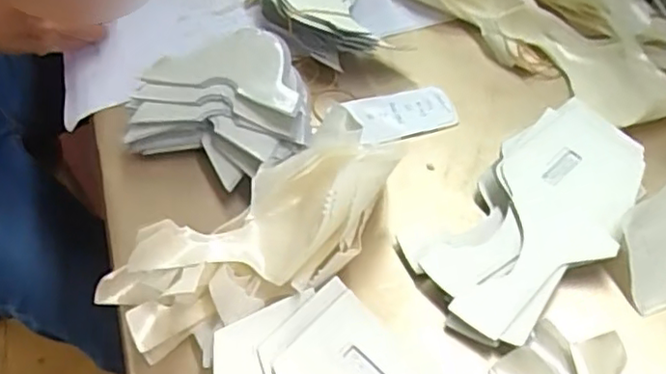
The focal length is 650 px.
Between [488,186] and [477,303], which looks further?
[488,186]

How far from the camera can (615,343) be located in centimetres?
36.2

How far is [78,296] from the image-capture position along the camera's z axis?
0.683 m

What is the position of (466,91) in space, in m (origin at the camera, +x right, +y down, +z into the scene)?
(0.111, -0.080, 0.537)

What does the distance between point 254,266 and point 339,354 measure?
76mm

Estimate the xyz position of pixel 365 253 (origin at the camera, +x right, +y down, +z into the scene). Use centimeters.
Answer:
(2.2, 4.5, 43.7)

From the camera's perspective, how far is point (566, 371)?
37.9 cm

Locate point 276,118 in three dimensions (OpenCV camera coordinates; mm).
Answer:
(-41, -50, 468)

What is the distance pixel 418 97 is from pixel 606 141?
147 mm

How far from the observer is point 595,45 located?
1.795 ft

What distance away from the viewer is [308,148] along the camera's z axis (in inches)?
17.73

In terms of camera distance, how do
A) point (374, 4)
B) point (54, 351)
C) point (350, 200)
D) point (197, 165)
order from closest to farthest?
point (350, 200)
point (197, 165)
point (374, 4)
point (54, 351)

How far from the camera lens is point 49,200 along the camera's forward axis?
2.413ft

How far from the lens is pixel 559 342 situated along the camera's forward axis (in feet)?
1.282

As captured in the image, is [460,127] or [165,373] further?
[460,127]

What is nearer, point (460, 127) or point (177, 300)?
point (177, 300)

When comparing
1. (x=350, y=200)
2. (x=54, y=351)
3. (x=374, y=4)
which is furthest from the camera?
(x=54, y=351)

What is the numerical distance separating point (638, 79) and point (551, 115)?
92 millimetres

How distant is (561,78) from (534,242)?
173 millimetres

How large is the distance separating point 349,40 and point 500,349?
0.893ft

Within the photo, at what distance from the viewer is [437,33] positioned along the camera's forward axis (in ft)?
1.872

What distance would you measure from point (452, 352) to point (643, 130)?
238mm

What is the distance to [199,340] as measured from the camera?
40.6 centimetres
